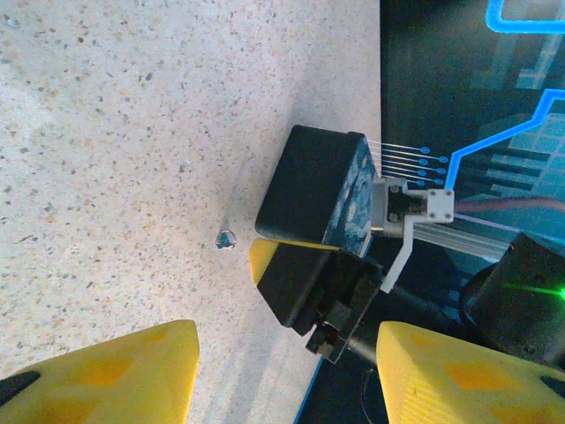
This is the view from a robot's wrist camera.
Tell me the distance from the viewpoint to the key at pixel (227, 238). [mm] Its depth is about 310mm.
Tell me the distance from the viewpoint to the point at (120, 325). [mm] Its depth is about 226mm.
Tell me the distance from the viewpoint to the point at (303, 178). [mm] Its depth is about 340mm.
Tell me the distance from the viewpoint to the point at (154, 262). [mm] Its depth is about 239mm.
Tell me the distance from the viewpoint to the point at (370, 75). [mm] Its depth is about 547mm.
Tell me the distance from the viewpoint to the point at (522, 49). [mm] Its depth is about 489mm.
